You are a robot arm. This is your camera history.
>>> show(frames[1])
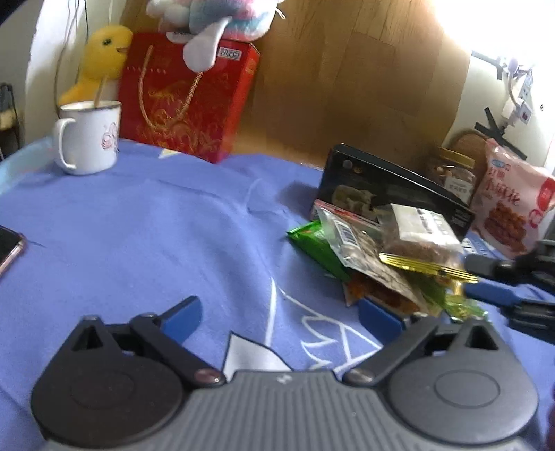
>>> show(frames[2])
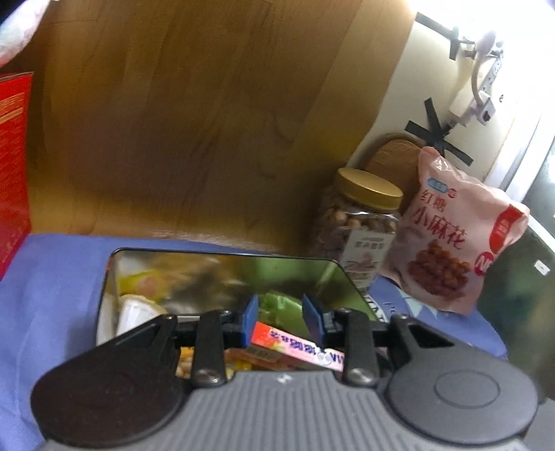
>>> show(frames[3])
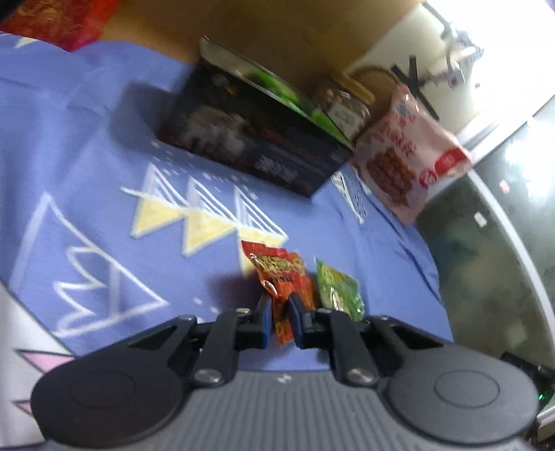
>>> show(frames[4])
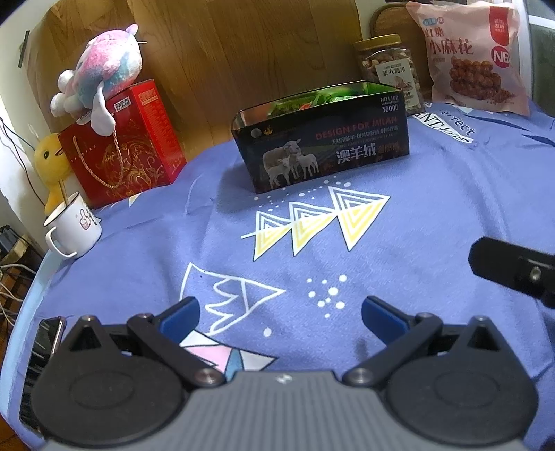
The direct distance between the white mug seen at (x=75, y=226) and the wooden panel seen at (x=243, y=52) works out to 42.2 cm.
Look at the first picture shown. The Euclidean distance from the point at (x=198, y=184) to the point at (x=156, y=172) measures 6.2 cm.
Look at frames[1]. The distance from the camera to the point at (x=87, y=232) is 17.4 cm.
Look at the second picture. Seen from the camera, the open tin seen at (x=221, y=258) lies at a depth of 20.5 cm.
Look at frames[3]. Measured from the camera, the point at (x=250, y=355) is 14.8 cm away.
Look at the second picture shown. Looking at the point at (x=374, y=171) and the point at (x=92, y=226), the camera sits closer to the point at (x=92, y=226).
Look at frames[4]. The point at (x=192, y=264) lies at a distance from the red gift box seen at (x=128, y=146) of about 29.3 cm.
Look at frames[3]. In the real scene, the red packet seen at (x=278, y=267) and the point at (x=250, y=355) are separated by 5.8 cm, point to point.
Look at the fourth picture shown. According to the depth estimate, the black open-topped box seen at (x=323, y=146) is 27.0 cm from the camera.
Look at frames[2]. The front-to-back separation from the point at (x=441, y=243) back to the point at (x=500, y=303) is 8.3 cm.
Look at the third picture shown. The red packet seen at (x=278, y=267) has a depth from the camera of 16.0 cm.
